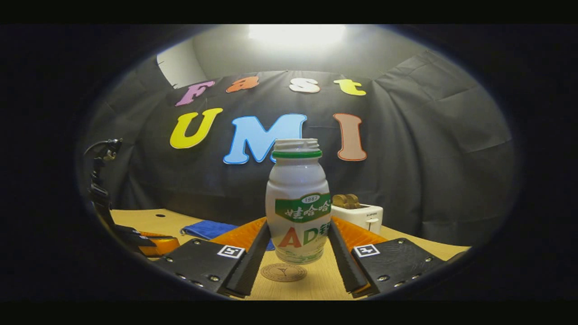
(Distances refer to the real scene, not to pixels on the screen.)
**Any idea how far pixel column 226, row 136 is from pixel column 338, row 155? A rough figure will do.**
49 centimetres.

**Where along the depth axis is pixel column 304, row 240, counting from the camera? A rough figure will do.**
11 centimetres.

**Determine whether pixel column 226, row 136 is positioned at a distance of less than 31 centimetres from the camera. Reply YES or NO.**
NO.

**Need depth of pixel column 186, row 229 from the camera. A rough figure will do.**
28 centimetres.

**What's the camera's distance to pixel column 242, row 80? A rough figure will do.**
54 centimetres.

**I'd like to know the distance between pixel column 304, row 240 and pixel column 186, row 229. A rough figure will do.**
39 centimetres.

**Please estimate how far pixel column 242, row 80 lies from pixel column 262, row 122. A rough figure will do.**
38 centimetres.

